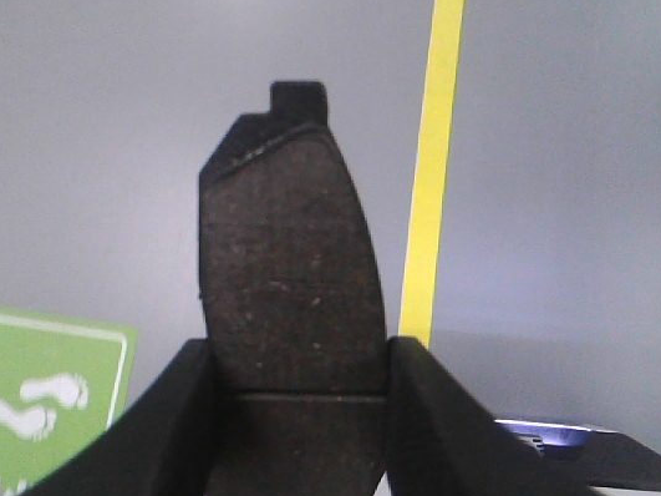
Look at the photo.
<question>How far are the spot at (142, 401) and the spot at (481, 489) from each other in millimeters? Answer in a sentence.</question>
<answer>It's about 51 millimetres.</answer>
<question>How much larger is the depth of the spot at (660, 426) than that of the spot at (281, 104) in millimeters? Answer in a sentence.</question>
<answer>The spot at (660, 426) is farther by 1086 millimetres.</answer>
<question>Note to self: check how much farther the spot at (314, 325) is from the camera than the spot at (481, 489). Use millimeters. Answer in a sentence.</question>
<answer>My estimate is 35 millimetres.</answer>
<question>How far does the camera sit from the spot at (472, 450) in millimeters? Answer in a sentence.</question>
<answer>Its depth is about 84 millimetres.</answer>
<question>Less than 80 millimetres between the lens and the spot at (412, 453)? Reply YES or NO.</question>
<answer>NO</answer>
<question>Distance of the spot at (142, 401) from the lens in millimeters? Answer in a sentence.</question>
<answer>It's 96 millimetres away.</answer>
